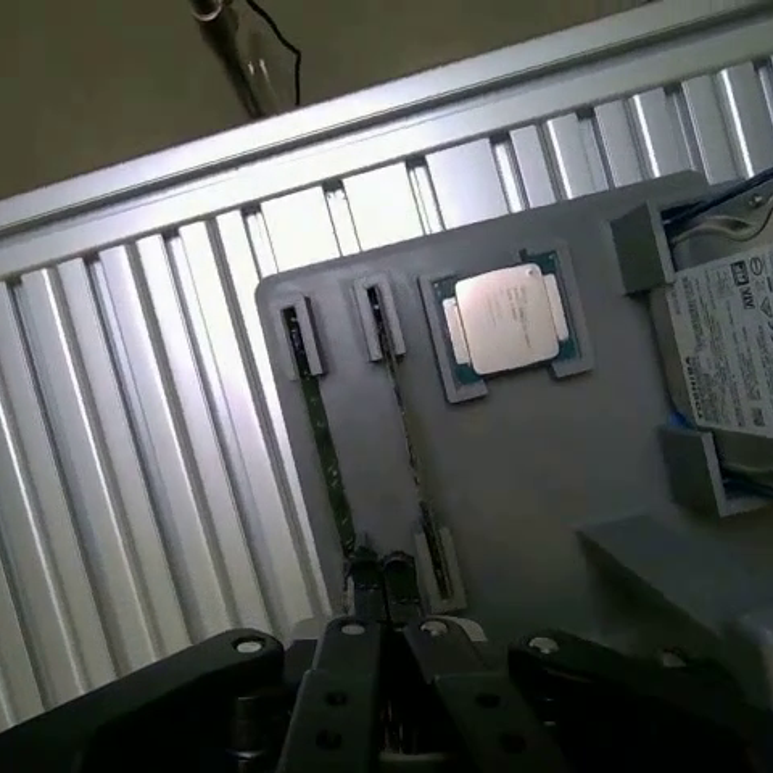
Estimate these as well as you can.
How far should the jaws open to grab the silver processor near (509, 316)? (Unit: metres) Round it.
It measures about 0.05 metres.
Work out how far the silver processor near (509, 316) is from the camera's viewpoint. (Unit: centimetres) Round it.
Estimated at 27 centimetres.
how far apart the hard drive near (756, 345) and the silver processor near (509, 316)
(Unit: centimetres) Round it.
Roughly 9 centimetres.
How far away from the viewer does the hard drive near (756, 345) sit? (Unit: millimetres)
201 millimetres, roughly.
